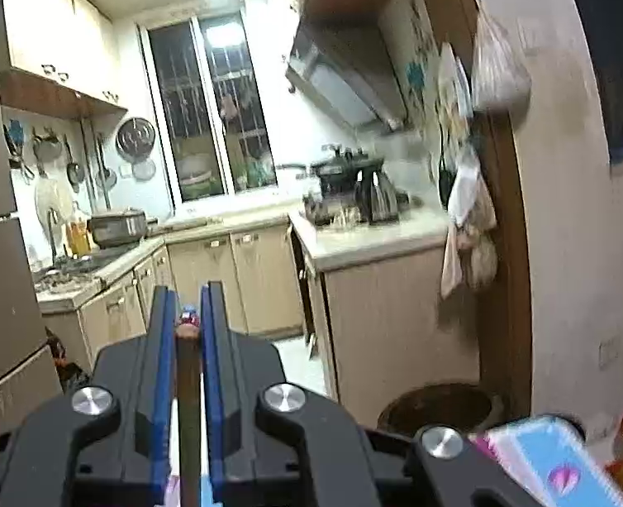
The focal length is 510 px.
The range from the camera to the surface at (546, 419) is 24 inches.
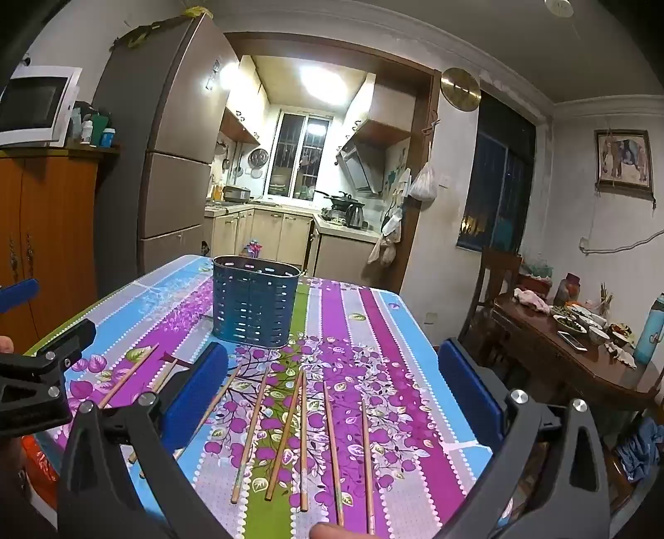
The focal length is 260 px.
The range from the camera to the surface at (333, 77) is 82 inches.
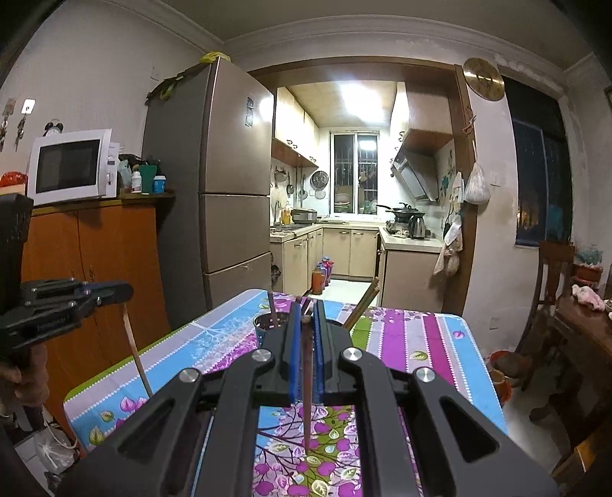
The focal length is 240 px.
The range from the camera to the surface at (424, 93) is 52 inches.
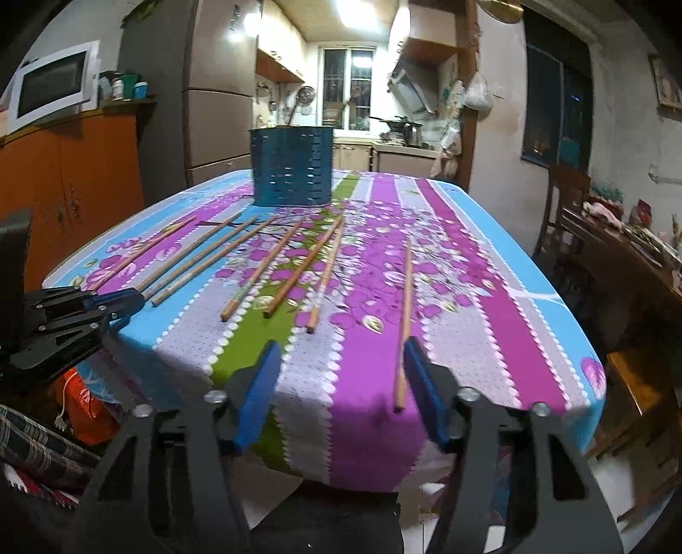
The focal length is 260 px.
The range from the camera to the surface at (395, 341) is 7 inches.
